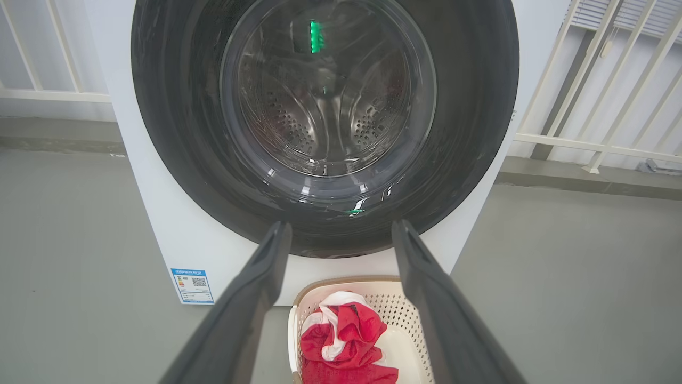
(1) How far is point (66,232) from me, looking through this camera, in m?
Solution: 0.658
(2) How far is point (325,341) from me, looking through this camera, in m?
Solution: 0.445
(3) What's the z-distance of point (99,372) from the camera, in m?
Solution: 0.422
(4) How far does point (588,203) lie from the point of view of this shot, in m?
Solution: 1.161
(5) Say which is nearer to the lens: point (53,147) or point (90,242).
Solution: point (90,242)
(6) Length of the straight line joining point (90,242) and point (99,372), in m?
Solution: 0.363
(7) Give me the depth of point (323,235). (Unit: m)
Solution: 0.444
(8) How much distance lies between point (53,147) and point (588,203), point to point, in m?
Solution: 2.272
